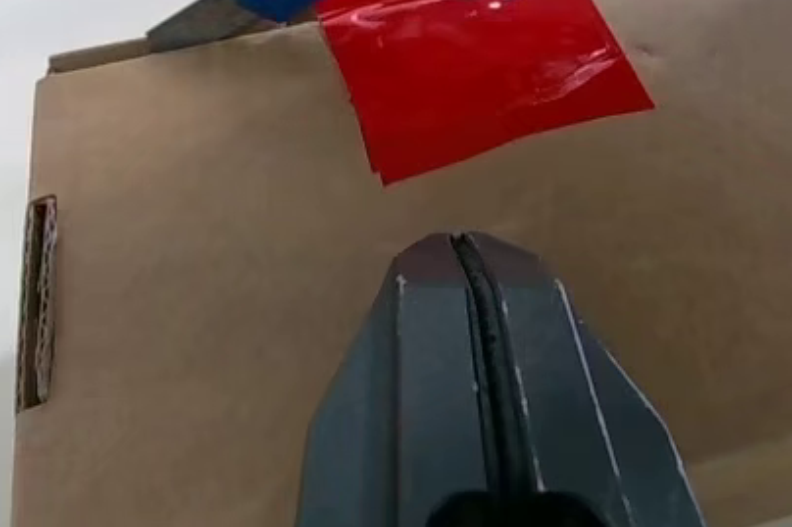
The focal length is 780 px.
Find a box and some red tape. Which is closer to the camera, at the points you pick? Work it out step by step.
Box: pixel (791, 243), depth ≈ 10.9 cm
Red tape: pixel (465, 57), depth ≈ 14.2 cm
Depths: 10.9 < 14.2
Answer: box
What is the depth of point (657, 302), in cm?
10.7
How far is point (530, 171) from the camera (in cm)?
12.4
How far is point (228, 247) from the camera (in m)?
0.116
